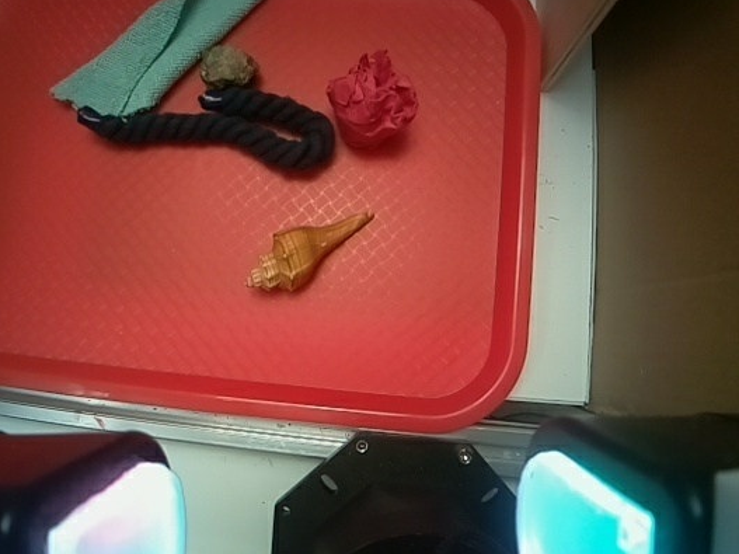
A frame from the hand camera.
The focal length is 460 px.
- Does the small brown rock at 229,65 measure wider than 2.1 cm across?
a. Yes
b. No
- a
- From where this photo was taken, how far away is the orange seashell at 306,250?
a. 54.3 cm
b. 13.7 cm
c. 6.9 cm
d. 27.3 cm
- d
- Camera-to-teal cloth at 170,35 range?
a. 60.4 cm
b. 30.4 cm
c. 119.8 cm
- b
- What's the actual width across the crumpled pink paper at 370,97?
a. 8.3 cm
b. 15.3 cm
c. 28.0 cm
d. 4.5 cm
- d
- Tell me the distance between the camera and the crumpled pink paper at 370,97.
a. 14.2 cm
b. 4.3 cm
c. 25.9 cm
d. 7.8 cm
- c
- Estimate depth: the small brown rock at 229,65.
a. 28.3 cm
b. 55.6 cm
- a
